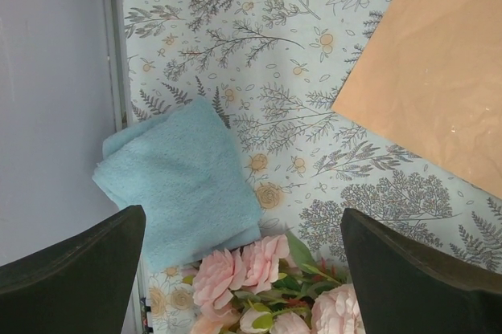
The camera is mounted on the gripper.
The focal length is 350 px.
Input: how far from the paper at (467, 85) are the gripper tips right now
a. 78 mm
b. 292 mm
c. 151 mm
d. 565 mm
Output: b.
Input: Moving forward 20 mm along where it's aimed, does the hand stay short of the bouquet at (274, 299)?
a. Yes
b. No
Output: a.
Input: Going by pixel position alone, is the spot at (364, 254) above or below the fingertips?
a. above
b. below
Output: b.
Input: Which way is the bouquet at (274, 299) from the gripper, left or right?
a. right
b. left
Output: a.
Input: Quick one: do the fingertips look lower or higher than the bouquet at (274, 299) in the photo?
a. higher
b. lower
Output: a.
